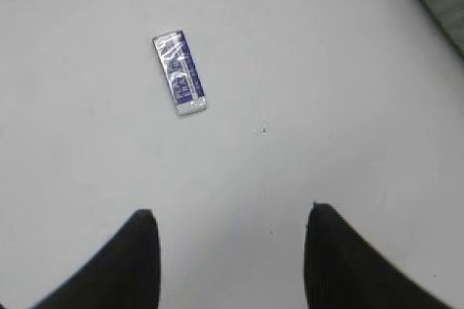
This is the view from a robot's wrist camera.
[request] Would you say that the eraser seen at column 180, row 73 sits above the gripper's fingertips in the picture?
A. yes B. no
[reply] A. yes
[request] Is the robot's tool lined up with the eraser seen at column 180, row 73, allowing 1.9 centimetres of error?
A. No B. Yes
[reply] A. No
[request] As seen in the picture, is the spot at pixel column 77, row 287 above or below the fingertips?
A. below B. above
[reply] A. below
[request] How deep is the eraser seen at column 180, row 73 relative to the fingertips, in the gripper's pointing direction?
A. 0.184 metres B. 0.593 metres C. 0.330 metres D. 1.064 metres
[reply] A. 0.184 metres
